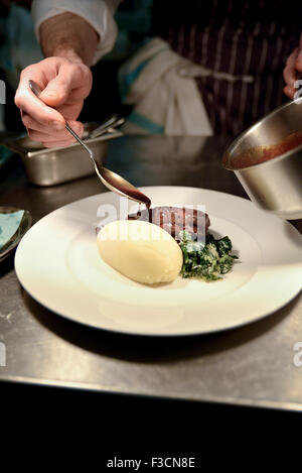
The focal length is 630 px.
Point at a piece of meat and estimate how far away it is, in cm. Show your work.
Position in the image: (175, 220)
Edge pixels: (130, 214), (208, 225)
Apparent span = sqrt((208 - 130)**2 + (225 - 214)**2) = 79 px
Real span ~ 8.4 cm
Distance from the camera = focal length * real span / apparent span = 630 * 8.4 / 79 = 67.0 cm
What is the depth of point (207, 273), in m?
0.616
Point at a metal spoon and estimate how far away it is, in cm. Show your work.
Position in the image: (102, 170)
Edge pixels: (28, 81), (147, 207)
Apparent span = sqrt((147 - 28)**2 + (207 - 81)**2) = 173 px
Real span ~ 19.4 cm
Distance from the camera = focal length * real span / apparent span = 630 * 19.4 / 173 = 70.6 cm
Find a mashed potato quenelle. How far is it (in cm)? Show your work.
Position in the image: (140, 251)
Edge pixels: (99, 233), (180, 268)
Apparent span = sqrt((180 - 99)**2 + (268 - 233)**2) = 88 px
Real span ~ 8.8 cm
Distance from the camera = focal length * real span / apparent span = 630 * 8.8 / 88 = 63.0 cm
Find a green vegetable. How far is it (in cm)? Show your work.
Position in the image: (205, 257)
Edge pixels: (182, 252), (233, 261)
Apparent span = sqrt((233 - 182)**2 + (261 - 252)**2) = 52 px
Real span ~ 5.1 cm
Distance from the camera = focal length * real span / apparent span = 630 * 5.1 / 52 = 61.8 cm
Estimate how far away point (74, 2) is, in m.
0.876
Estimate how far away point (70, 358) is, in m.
0.538
